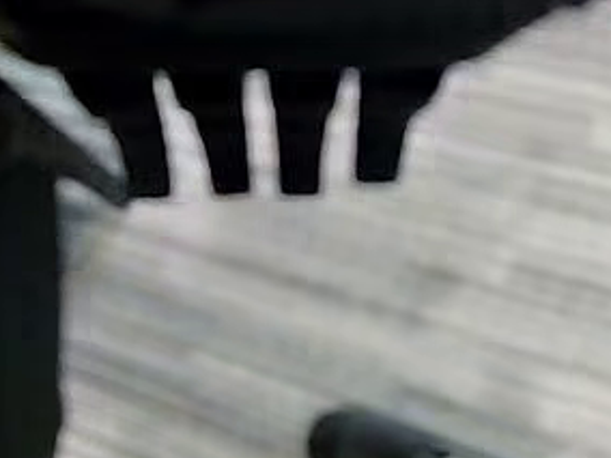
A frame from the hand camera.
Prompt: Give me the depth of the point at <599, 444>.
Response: 51.6 centimetres

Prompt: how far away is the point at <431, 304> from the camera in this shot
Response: 56.4 centimetres

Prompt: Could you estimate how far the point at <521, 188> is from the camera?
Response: 57.3 centimetres

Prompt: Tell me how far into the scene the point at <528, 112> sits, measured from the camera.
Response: 58.8 centimetres

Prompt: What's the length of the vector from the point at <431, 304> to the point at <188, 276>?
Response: 22.5 centimetres

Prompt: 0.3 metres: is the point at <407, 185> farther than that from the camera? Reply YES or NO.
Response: YES

